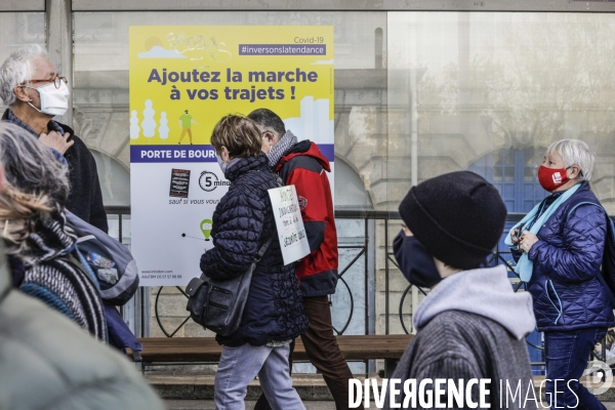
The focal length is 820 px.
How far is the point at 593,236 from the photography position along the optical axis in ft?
14.0

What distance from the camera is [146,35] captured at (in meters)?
5.75

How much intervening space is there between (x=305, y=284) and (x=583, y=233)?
5.11ft

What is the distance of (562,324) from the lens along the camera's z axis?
171 inches

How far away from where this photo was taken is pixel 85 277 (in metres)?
2.26

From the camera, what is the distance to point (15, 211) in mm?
2014

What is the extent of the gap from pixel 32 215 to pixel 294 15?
396 centimetres

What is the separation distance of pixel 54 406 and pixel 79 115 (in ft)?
16.2

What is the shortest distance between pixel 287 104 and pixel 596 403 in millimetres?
2793

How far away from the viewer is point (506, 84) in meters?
5.97

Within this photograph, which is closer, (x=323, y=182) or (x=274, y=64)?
(x=323, y=182)

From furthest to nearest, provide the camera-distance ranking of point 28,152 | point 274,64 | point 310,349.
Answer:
point 274,64, point 310,349, point 28,152

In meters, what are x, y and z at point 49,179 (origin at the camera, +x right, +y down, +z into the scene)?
(-0.70, -0.07, 2.21)

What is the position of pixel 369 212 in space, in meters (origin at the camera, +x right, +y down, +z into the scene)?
(0.45, 0.06, 5.92)

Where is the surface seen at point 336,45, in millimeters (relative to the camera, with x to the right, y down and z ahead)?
(207, -1129, 5801)

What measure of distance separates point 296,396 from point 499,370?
2.34 metres

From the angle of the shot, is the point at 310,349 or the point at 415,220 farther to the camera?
the point at 310,349

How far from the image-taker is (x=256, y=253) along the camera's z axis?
401 cm

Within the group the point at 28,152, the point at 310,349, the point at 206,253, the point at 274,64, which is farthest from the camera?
the point at 274,64

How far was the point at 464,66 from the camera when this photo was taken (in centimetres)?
594

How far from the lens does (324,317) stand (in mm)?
4793

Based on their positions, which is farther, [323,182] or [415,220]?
[323,182]

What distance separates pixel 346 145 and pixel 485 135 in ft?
3.36
